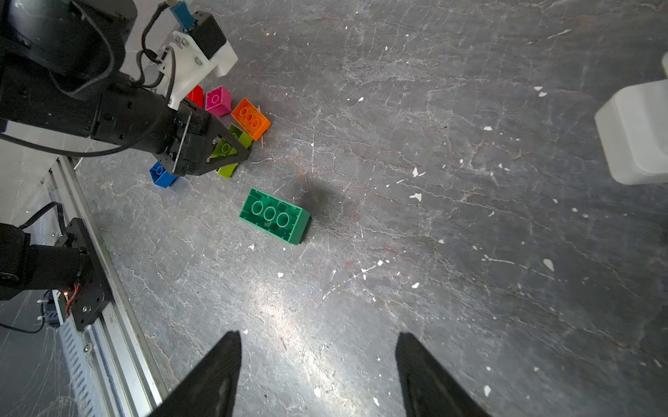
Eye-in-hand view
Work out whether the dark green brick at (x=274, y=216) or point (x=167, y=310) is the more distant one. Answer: point (x=167, y=310)
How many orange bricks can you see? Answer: Just one.
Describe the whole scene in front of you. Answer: A scuffed dark grey surface holds a handful of colourful toy bricks, with a green one lying apart from the rest. Another robot arm reaches in from the upper left over the other bricks, and a metal rail runs along the left side. Two dark gripper fingers show at the bottom edge, and a white object sits at the right edge.
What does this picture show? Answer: It shows colourful toy bricks on a worn grey surface, with a black and white robot arm reaching over some of them.
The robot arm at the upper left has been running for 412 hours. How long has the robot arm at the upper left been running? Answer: It has been running for 412 hours.
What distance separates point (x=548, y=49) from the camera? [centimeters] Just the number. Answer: 22.6
